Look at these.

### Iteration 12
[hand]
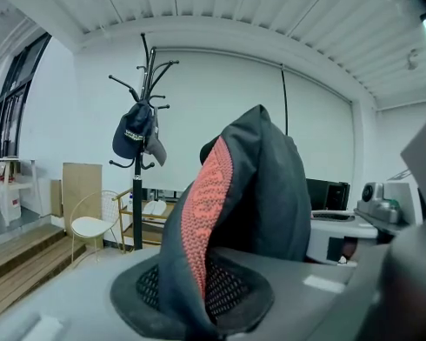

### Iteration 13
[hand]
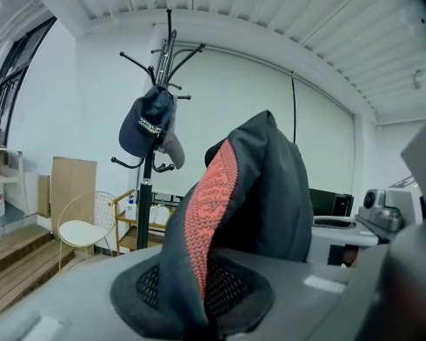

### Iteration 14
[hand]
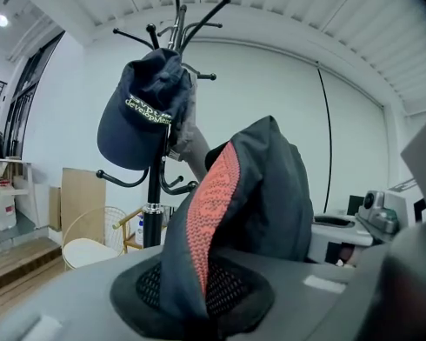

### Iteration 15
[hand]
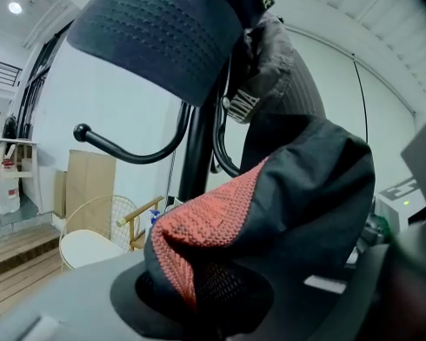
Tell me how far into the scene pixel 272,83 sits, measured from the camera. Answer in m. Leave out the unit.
0.122
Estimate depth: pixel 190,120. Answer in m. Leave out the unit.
0.135
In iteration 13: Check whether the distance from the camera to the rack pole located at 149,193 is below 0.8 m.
Yes.
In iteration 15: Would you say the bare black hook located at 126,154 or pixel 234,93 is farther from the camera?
pixel 234,93
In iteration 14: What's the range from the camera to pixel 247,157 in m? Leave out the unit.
0.096
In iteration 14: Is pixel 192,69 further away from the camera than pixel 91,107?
No.
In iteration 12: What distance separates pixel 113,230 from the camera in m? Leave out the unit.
1.082
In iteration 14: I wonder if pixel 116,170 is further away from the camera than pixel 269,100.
No.
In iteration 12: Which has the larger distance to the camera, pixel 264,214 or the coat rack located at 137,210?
coat rack located at 137,210
